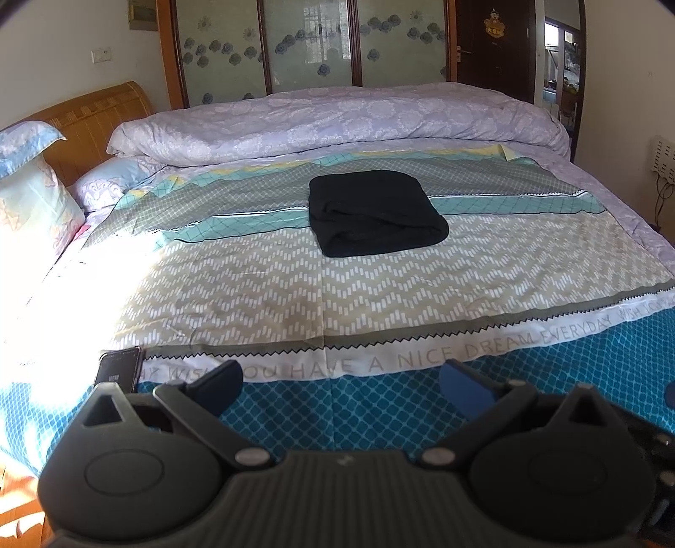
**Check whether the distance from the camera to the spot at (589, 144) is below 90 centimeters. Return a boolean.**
False

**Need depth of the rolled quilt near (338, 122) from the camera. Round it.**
99 centimeters.

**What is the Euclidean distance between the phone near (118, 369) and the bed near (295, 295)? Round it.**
26 centimeters.

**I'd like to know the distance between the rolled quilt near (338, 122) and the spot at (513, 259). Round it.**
82 centimeters.

